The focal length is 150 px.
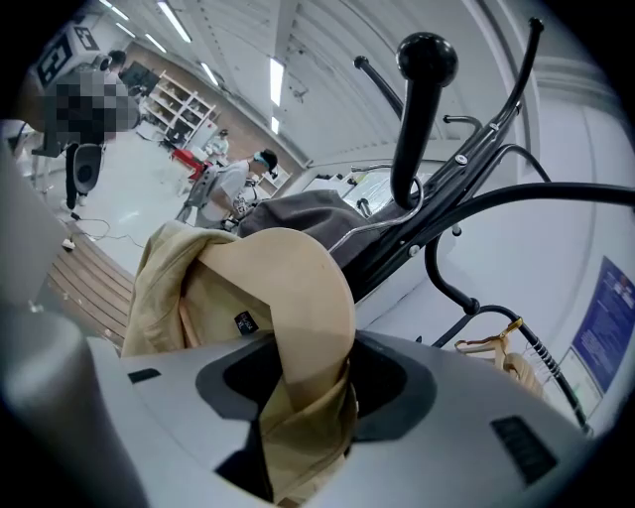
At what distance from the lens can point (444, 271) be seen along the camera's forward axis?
585 mm

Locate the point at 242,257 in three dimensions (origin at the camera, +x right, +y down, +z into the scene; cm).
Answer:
(-5.3, 0.2, 10.0)

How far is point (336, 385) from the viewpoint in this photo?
2.92 inches

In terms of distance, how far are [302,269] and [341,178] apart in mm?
1252

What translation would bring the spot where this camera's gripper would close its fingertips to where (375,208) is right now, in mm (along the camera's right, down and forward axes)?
(215, -217, 395)

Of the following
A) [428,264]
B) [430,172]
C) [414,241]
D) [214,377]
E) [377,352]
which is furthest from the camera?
[430,172]

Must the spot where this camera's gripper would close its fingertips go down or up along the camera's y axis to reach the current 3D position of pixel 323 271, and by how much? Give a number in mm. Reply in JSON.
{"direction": "up", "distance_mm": 43}

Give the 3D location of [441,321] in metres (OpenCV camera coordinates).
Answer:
(0.513, 0.278, 0.486)

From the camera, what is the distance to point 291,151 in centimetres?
434.0

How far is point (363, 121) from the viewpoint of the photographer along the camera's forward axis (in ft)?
5.01

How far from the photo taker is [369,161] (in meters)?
1.86

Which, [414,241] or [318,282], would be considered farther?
[414,241]

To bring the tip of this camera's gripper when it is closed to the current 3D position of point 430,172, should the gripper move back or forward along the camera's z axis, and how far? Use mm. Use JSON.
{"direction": "forward", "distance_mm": 895}

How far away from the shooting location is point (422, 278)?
1.901 feet

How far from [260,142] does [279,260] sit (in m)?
5.74

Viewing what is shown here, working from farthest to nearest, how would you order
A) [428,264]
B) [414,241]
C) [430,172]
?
1. [430,172]
2. [428,264]
3. [414,241]

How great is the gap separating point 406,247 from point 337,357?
9.5 cm

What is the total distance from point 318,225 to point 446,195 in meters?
0.12

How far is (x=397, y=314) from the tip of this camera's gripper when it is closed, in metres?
0.69

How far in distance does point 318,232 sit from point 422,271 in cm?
62.6

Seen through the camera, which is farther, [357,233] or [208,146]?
[208,146]

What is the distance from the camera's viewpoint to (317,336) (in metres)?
0.08

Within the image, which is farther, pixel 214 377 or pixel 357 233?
pixel 357 233

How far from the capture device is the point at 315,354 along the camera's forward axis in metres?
0.08

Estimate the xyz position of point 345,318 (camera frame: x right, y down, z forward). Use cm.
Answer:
(1.6, 3.6, 8.0)

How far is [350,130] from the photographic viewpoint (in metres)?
1.90

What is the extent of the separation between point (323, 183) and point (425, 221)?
118.4 cm
